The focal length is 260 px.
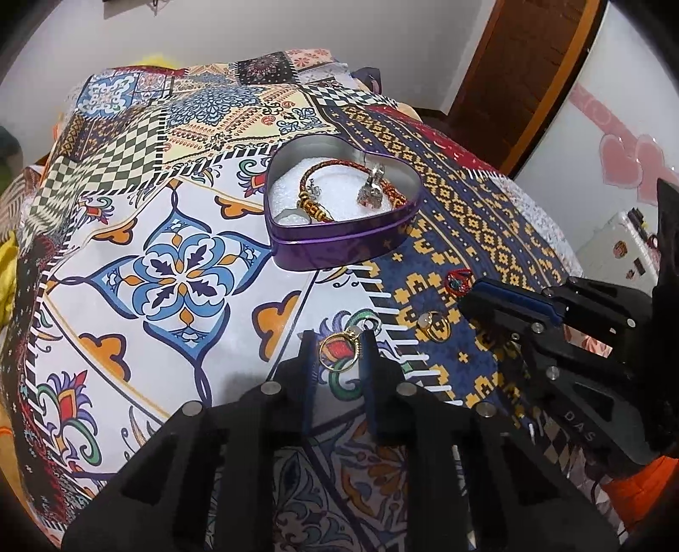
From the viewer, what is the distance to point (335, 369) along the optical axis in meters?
0.119

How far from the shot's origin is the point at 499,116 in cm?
132.1

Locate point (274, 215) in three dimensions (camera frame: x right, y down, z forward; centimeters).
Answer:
(-3.7, -3.3, 14.0)

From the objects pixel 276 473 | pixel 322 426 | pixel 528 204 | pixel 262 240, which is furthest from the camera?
pixel 528 204

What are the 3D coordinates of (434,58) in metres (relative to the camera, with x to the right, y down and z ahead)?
(0.668, -1.537, 1.299)

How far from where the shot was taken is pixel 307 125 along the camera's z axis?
0.774 ft

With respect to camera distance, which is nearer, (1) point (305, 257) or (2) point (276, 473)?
(2) point (276, 473)

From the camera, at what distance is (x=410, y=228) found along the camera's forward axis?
16.3 cm

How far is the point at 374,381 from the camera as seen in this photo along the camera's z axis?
8.6 cm

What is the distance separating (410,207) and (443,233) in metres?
0.046

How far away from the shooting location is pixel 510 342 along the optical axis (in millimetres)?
134

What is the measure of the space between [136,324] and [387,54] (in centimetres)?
182.5

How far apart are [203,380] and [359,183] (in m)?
0.142

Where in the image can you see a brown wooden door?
(530, 55)

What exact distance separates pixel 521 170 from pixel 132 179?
1308 millimetres

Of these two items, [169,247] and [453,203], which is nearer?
[169,247]

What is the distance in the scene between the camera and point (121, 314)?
0.098 metres

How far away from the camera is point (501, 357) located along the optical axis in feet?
0.422
